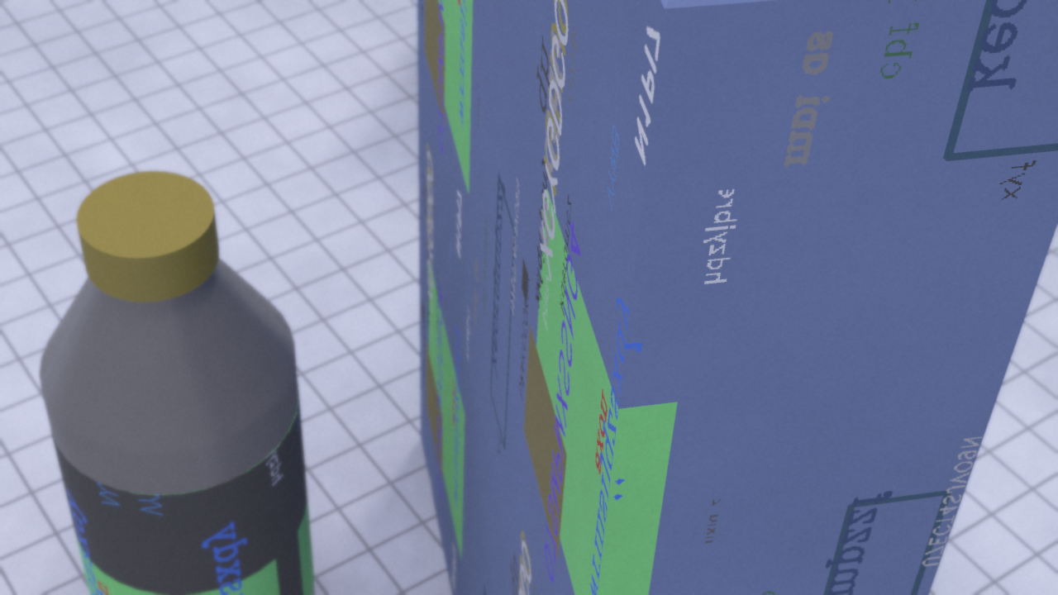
The distance between the lens and the point at (502, 272) is 12.2 in.
In this image, the depth of the bottle at (176, 406) is roughly 14.3 in.
Between the point at (963, 158) and the point at (64, 516), the one more in the foreground is the point at (963, 158).
